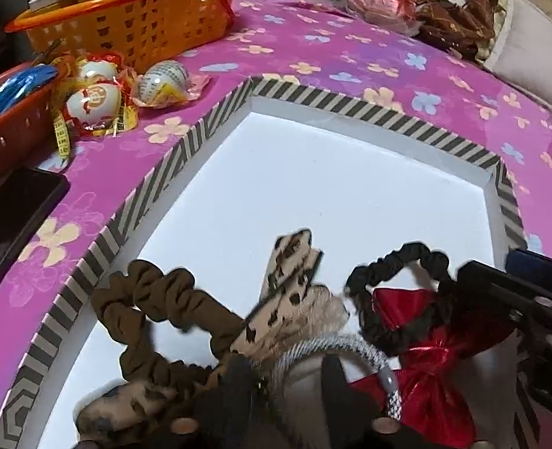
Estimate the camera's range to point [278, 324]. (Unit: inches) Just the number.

5.3

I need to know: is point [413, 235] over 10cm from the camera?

yep

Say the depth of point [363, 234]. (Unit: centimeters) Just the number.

20.2

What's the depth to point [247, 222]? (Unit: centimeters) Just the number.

19.9

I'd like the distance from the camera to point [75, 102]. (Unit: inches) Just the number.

9.2

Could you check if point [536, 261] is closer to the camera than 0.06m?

nope

